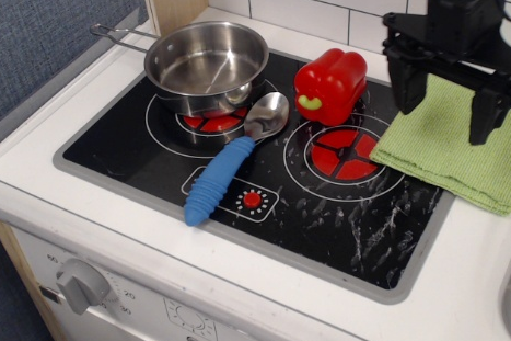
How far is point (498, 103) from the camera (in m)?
0.400
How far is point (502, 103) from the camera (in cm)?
40.6
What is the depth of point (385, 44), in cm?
44.7
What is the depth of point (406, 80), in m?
0.446
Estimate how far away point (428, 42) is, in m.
0.410
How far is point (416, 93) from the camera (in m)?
0.467
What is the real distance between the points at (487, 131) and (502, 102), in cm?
2.2
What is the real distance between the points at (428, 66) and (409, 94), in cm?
3.3
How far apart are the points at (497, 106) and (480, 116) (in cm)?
1.5
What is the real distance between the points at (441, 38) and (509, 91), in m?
0.052
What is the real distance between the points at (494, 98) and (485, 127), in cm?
2.6
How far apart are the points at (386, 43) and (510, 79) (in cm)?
8.8
